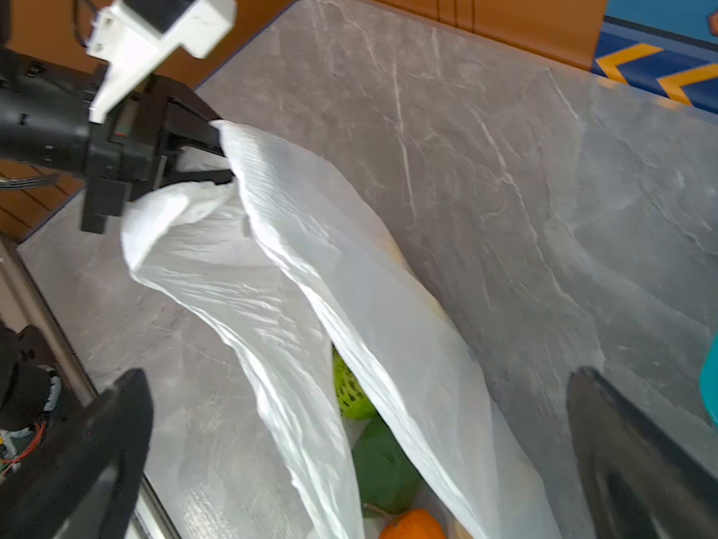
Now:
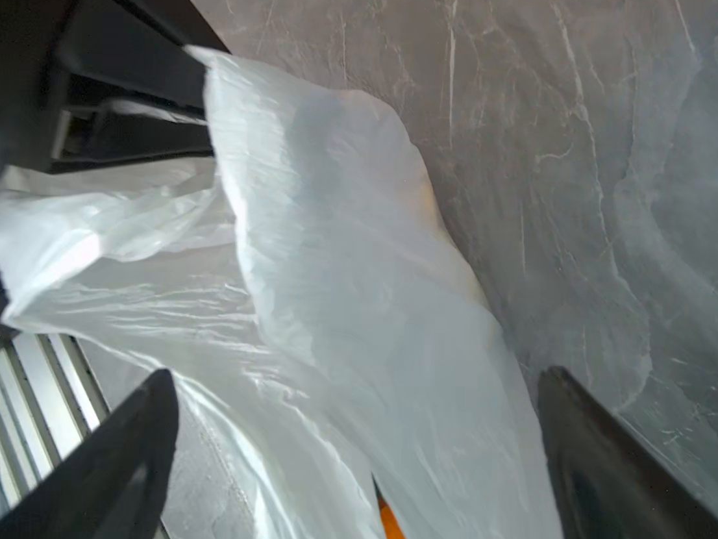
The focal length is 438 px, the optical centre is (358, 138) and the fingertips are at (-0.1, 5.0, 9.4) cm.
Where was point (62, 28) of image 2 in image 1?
[164, 117]
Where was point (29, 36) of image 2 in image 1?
[153, 121]
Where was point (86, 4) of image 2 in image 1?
[170, 108]
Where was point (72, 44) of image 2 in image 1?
[168, 121]
